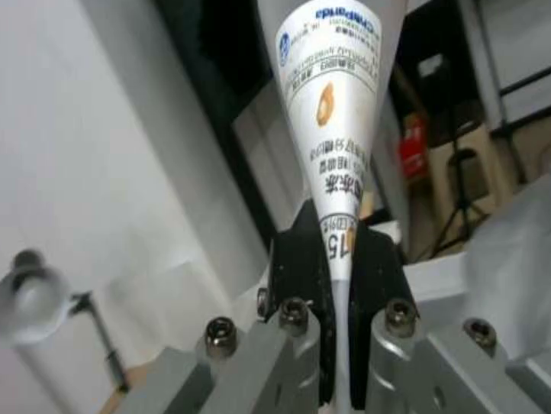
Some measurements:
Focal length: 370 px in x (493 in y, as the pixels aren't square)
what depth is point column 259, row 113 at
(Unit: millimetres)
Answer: 1099mm
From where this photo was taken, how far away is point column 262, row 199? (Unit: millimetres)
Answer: 977mm
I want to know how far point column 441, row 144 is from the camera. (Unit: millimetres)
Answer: 1956mm
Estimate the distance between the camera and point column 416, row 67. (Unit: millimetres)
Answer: 2461mm
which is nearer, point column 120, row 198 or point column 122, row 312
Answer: point column 120, row 198
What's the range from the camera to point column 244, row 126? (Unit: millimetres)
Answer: 1027mm
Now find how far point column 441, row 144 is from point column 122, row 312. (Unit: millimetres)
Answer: 1666mm
